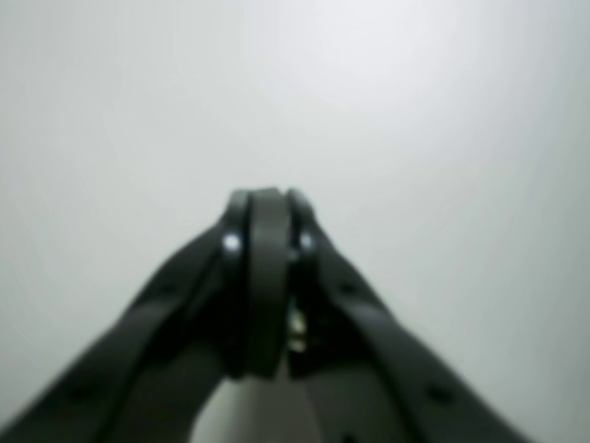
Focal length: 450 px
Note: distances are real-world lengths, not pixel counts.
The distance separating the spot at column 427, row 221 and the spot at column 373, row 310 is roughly 6 cm.
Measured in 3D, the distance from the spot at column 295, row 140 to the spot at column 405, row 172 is 4 cm.
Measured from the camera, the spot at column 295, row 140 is 14 cm away.
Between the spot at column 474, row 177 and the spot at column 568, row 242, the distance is 3 cm.
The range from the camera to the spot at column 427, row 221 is 14 cm.
